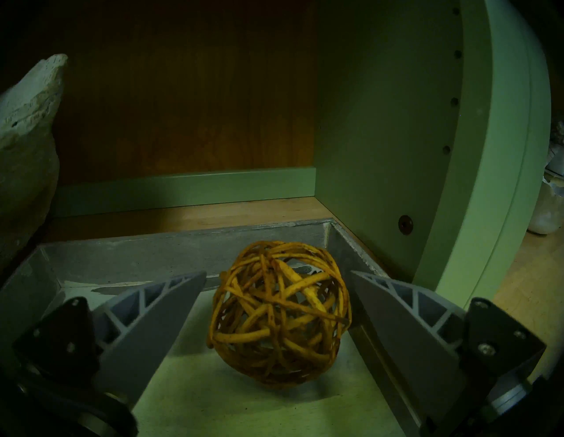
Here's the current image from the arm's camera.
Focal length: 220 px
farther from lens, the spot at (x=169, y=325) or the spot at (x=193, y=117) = The spot at (x=193, y=117)
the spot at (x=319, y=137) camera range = 33.9 cm
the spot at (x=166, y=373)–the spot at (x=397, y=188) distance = 22.3 cm
